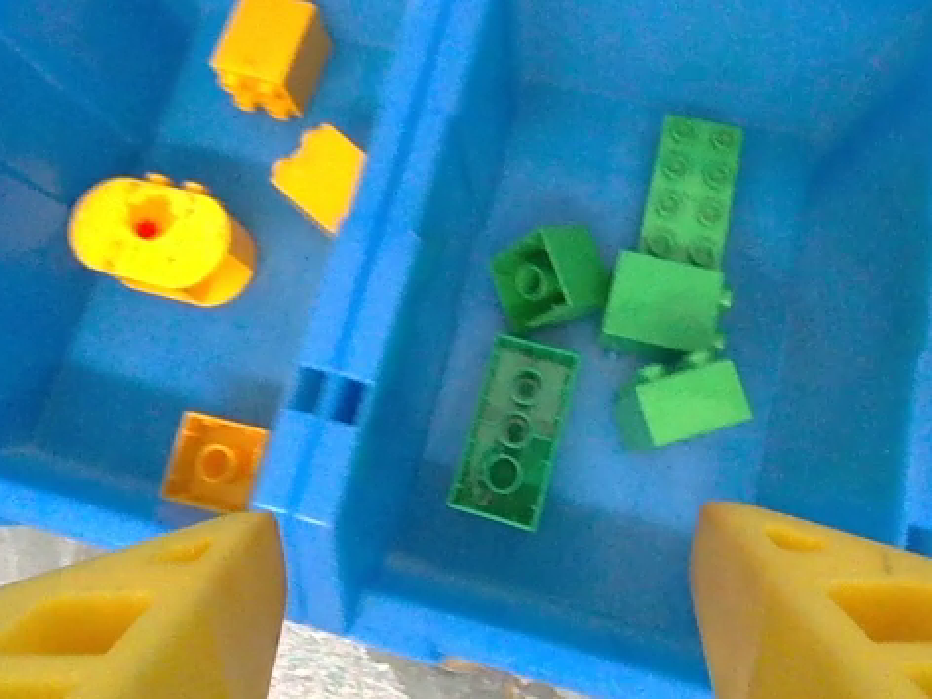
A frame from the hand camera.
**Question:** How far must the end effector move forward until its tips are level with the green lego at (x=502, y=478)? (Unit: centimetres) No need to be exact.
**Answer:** Roughly 15 cm.

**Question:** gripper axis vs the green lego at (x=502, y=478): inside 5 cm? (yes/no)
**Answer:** No

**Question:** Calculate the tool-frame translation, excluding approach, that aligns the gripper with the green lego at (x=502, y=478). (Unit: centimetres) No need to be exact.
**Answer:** Right: 1 cm, then down: 12 cm.

